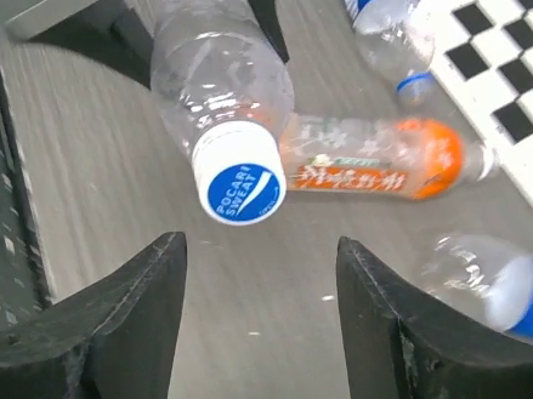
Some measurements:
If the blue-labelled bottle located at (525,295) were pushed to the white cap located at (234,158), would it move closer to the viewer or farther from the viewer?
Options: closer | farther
closer

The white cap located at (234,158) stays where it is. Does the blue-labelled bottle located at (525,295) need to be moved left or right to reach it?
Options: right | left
left

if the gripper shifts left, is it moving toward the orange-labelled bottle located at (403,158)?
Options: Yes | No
No

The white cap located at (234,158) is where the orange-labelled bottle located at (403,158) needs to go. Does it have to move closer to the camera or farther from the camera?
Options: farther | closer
closer

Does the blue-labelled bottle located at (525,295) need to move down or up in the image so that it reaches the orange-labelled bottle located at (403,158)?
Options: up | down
up

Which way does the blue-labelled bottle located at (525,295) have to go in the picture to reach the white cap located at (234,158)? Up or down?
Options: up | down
up

